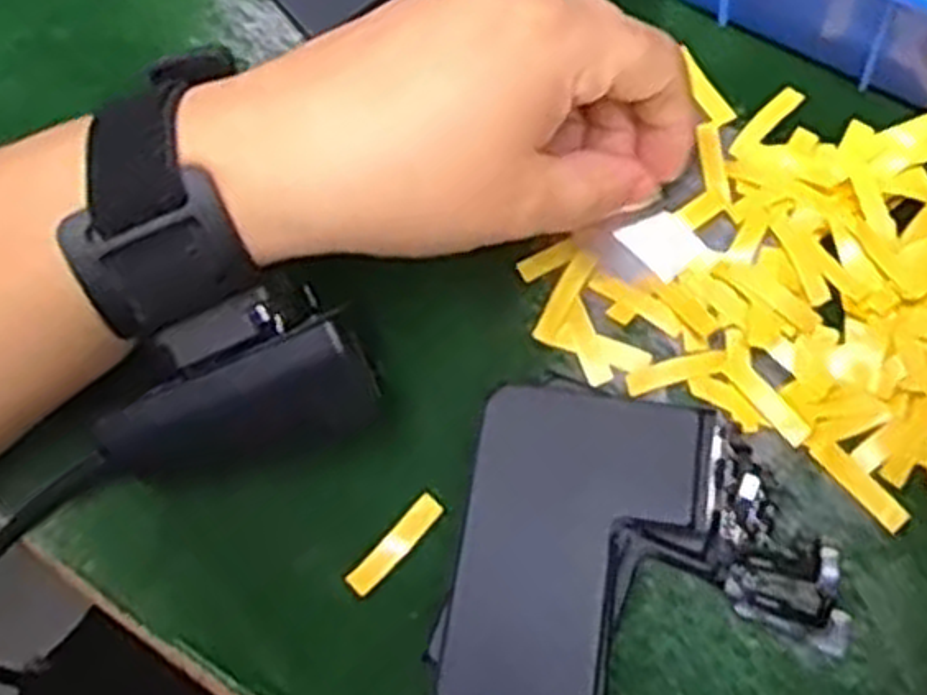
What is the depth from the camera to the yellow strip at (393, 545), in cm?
29.3
